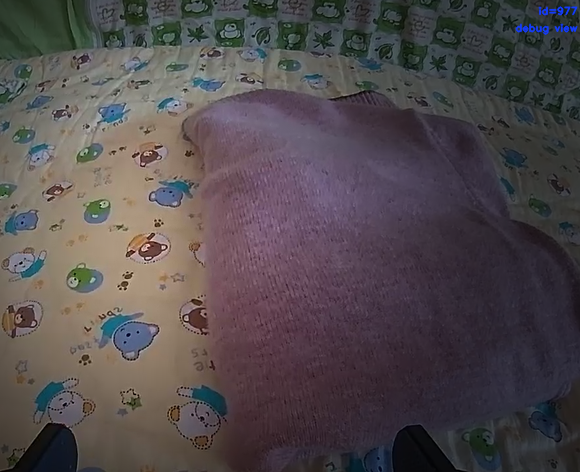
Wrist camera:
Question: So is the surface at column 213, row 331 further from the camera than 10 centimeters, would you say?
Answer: Yes

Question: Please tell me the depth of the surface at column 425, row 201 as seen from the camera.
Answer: 24.7 centimeters

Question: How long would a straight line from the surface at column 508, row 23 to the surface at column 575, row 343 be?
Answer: 45.4 centimeters

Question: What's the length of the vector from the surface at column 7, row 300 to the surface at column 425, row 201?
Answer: 28.3 centimeters

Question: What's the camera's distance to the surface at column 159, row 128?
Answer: 37.3 centimeters

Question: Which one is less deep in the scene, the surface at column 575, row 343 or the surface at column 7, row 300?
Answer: The surface at column 575, row 343

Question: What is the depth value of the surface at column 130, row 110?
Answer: 38.4 centimeters

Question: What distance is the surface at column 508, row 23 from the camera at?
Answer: 44.6 centimeters

